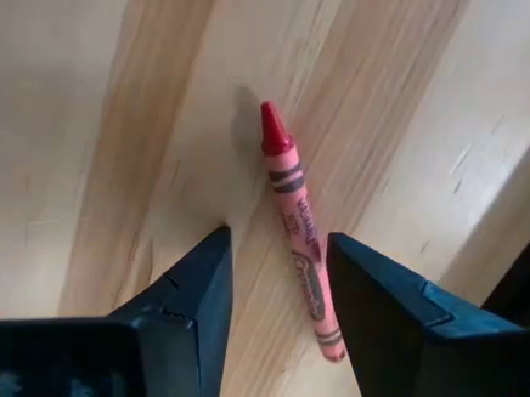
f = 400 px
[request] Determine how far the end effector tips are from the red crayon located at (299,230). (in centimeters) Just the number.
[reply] 0.5
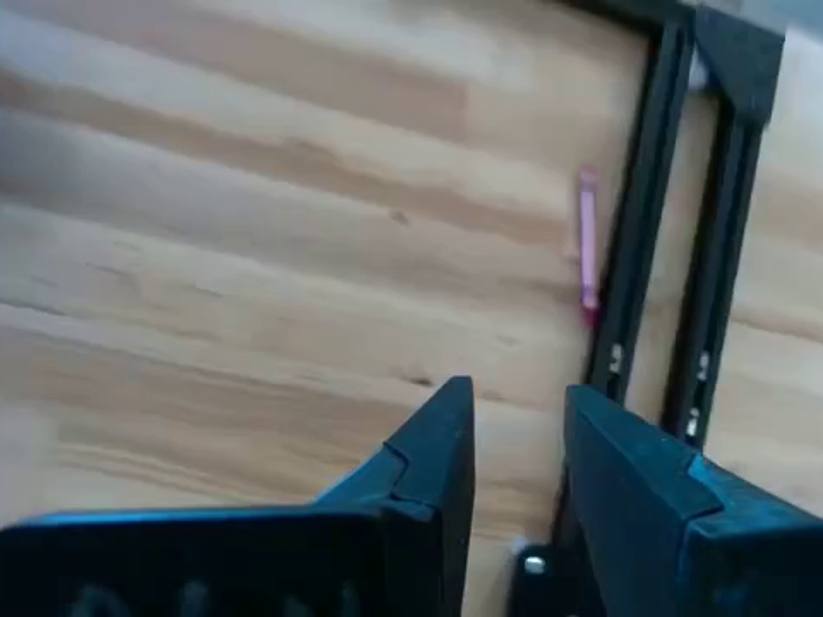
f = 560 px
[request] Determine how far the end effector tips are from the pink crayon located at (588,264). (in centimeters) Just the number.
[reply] 22.2
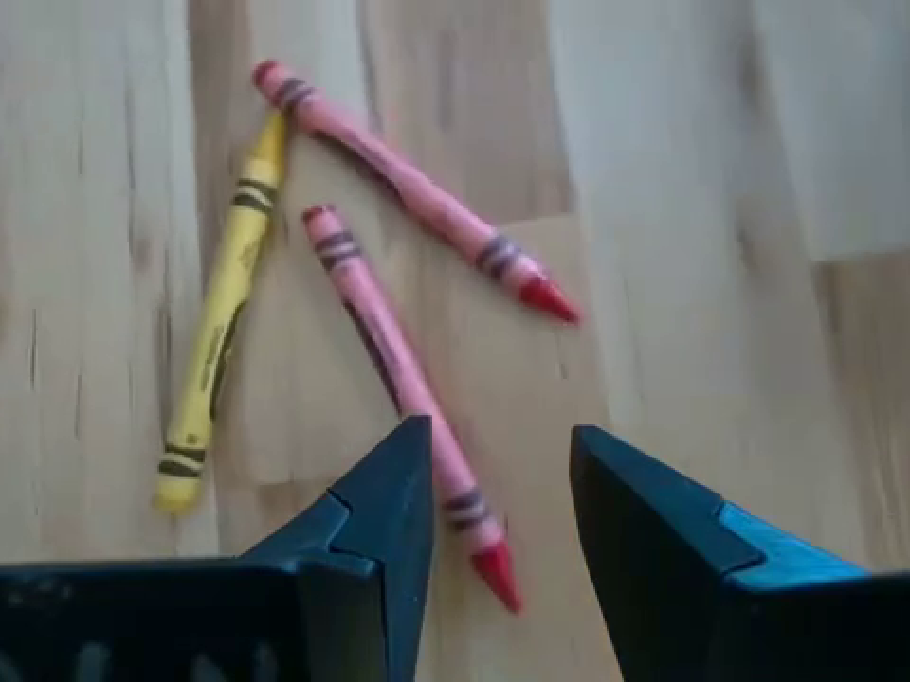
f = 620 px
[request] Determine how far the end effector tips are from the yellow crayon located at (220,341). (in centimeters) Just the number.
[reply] 7.1
